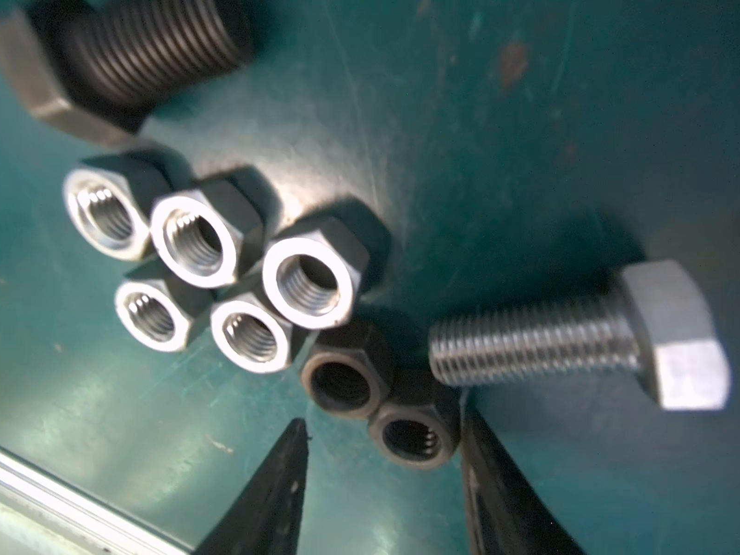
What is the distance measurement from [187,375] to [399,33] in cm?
12.2

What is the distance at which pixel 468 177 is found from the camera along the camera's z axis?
6.6 centimetres

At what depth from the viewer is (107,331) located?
4.58 inches

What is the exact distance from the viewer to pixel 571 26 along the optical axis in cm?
5.3

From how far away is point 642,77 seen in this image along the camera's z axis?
53 mm

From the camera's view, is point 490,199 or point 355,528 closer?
point 490,199

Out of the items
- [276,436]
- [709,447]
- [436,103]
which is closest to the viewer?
[436,103]

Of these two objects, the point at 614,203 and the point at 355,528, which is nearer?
the point at 614,203

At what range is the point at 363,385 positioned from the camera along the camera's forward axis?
3.49 inches

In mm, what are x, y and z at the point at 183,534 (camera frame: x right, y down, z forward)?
(-108, 138, 183)

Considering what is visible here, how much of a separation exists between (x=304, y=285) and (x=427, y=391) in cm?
4.2

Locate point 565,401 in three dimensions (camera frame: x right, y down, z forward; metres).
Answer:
(0.053, 0.031, 0.085)

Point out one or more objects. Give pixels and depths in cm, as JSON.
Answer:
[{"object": "dark nut", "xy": [414, 437], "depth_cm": 9.1}, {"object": "silver screw", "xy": [543, 344], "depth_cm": 6.3}]

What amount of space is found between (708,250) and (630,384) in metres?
0.034

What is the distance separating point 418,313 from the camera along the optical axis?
0.084 metres

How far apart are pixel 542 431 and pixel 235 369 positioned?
100 mm

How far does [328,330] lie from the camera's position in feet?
0.280

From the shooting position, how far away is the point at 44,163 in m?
0.091
